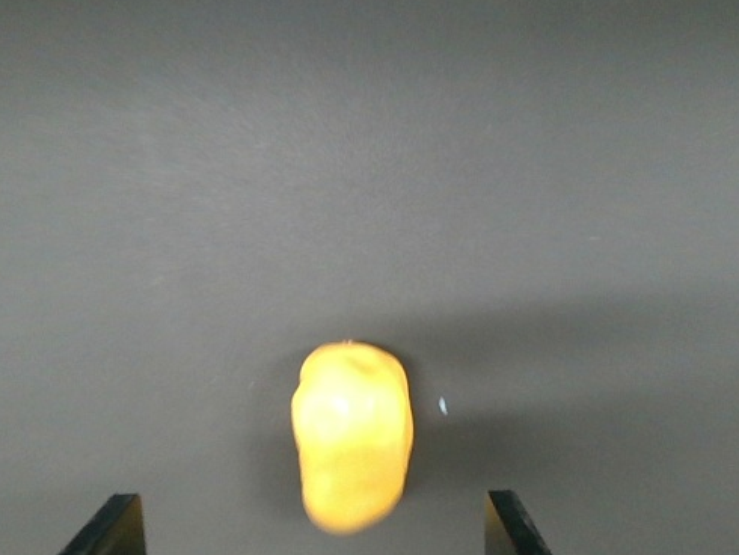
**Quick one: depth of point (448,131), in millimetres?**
313

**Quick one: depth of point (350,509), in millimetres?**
278

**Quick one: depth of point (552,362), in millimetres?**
322

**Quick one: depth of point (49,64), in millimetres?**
307

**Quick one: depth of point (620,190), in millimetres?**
317

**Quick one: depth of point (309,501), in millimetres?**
282

